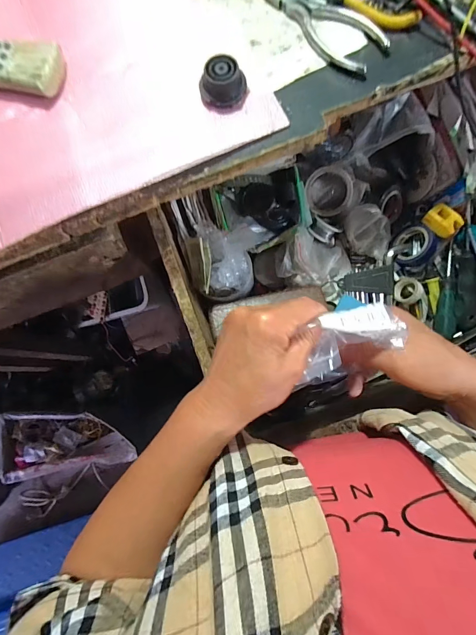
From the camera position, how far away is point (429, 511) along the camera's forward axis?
0.203 metres

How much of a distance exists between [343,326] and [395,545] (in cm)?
14.4

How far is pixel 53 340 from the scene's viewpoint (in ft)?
3.027

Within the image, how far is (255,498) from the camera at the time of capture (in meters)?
0.225

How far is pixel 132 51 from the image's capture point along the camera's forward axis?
0.316 meters

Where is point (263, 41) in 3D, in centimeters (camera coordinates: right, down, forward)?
(2.3, -24.9, 30.5)

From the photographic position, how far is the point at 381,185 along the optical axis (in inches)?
16.62

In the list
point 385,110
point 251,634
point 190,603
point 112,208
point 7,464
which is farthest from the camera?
point 7,464

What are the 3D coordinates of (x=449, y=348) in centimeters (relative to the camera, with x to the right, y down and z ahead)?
(17.8, 2.7, 28.5)

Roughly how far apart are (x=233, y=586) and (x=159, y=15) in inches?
17.70

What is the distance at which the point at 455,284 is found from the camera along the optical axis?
422 millimetres

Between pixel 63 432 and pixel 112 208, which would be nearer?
pixel 112 208

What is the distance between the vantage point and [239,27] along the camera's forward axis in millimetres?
309

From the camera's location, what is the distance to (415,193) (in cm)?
43.9

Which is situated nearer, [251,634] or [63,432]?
[251,634]

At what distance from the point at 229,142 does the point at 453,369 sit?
268mm

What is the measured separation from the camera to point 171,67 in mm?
308

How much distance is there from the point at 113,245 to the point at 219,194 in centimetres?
14.7

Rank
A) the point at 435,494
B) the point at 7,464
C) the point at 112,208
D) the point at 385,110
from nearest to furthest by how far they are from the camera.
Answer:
the point at 435,494, the point at 112,208, the point at 385,110, the point at 7,464

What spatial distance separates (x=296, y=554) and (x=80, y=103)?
396 millimetres

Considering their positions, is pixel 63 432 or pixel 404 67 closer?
pixel 404 67

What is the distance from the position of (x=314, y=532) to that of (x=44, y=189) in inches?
12.98

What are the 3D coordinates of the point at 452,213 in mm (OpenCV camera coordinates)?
(264, -128, 416)
